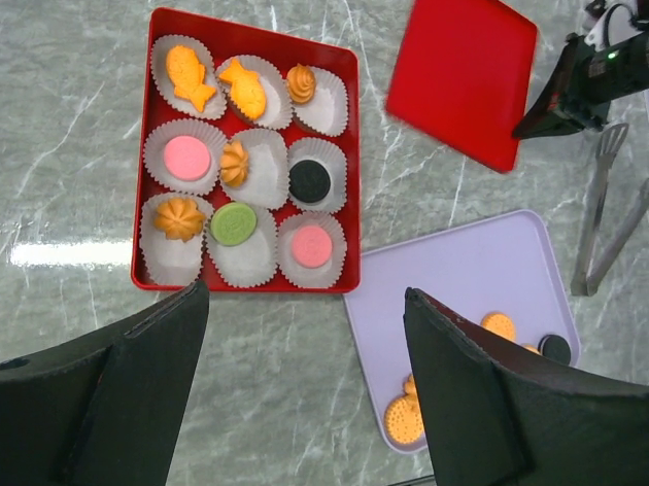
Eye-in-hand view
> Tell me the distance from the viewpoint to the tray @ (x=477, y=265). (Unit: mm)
around 503 mm
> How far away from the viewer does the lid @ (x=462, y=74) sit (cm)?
around 53.7 cm
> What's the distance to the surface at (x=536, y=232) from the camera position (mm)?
around 544 mm
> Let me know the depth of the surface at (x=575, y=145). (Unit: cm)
around 60.3 cm
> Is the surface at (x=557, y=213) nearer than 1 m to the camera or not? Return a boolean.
true
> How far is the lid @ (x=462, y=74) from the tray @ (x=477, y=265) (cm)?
around 25.4 cm
